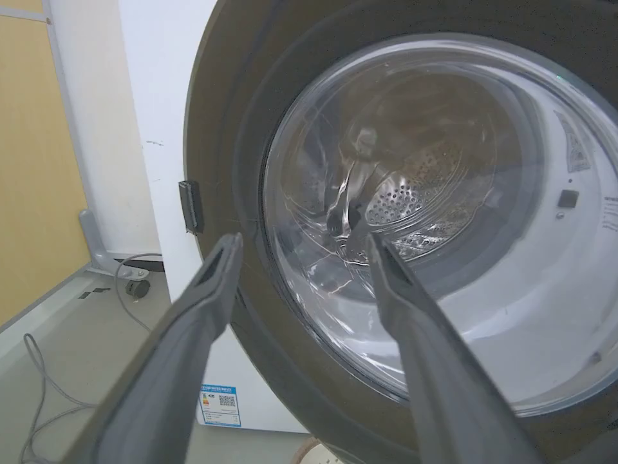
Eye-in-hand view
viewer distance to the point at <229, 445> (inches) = 22.6
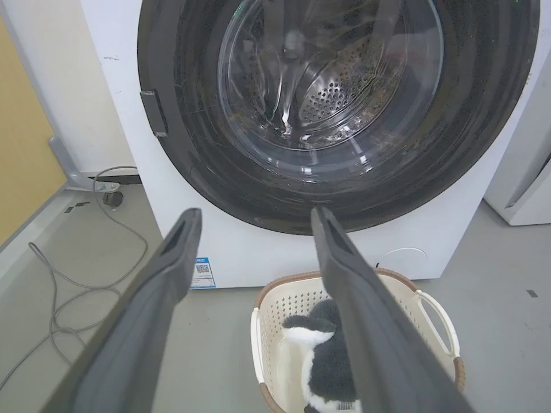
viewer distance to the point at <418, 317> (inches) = 19.5
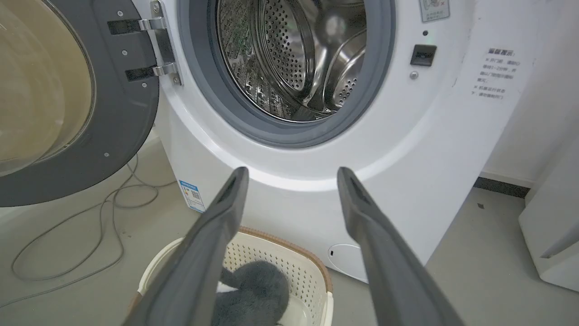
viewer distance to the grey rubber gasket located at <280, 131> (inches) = 15.8
